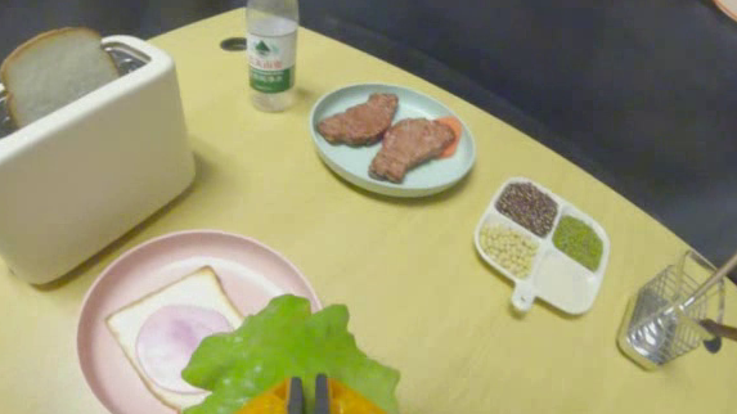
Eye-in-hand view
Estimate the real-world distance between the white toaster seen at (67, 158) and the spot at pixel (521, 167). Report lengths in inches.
20.0 inches

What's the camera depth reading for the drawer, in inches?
I don't see the drawer anywhere in the frame.

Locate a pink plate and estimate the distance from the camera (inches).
(241, 255), 13.7 inches

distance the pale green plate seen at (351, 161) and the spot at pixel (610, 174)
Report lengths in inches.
18.1 inches

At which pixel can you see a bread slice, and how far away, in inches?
(200, 291), 12.1 inches

